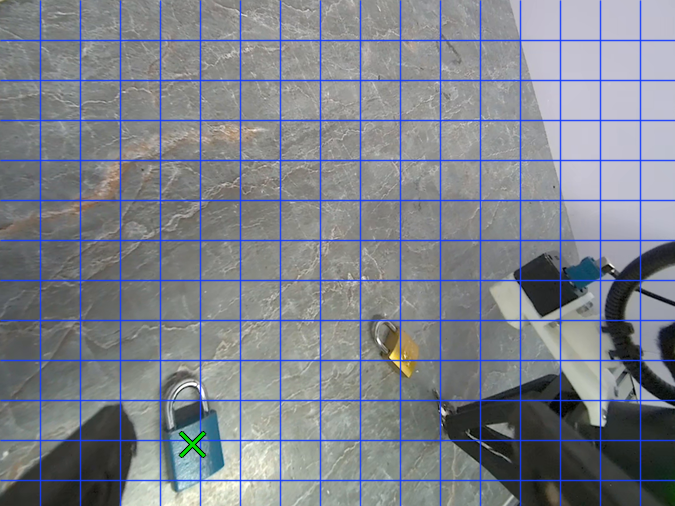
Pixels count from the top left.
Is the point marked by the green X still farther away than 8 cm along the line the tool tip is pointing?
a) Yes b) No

b

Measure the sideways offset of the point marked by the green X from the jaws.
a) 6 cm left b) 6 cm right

a

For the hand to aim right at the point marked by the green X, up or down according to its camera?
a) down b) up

a

